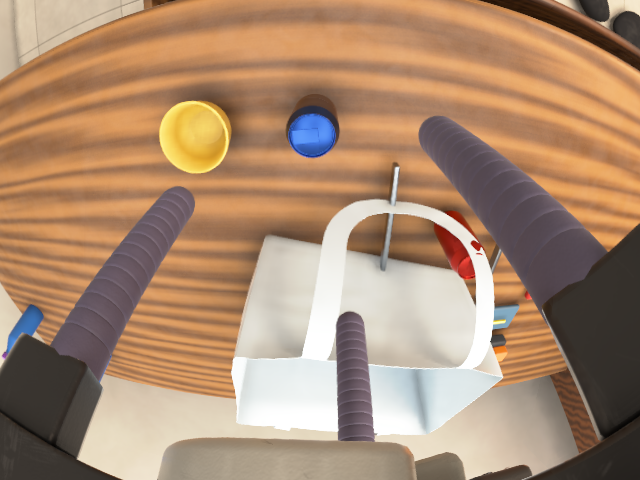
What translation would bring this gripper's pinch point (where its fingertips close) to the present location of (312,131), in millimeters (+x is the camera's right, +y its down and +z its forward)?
(-7, -91, 119)

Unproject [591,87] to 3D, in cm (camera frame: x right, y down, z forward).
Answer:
(42.1, -23.7, 28.6)

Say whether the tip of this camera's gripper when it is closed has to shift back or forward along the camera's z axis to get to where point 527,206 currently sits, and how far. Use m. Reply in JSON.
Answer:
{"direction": "back", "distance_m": 0.093}

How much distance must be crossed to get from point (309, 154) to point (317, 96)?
3.37 inches

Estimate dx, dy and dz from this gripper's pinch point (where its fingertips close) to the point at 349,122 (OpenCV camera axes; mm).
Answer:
(37, -141, 216)

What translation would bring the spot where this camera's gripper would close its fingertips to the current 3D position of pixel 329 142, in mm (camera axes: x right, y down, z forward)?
(9, -83, 126)

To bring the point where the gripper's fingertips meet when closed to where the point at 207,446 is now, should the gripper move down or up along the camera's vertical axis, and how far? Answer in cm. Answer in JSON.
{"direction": "down", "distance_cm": 3.9}

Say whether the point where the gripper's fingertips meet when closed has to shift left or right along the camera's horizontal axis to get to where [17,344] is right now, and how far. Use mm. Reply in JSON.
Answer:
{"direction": "left", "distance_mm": 78}

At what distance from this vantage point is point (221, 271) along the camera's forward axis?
1.666 feet

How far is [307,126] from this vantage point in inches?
10.17

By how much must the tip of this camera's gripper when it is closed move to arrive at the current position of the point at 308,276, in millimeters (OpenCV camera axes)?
(-16, 57, 272)

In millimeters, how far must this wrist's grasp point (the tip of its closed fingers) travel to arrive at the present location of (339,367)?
73

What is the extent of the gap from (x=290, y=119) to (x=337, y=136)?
0.047 meters

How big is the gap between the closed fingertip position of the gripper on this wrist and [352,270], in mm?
309

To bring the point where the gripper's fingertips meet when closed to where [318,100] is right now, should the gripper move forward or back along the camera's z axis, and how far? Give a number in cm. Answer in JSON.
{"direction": "forward", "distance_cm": 14.5}

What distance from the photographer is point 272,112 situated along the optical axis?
35.0cm

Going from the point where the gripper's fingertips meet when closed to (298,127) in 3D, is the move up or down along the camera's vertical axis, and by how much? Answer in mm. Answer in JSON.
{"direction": "up", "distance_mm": 95}

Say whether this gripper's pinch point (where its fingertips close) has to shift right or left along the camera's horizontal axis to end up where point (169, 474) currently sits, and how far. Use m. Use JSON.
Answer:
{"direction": "left", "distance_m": 0.025}

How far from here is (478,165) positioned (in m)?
0.066

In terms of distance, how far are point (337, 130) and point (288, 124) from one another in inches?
1.81
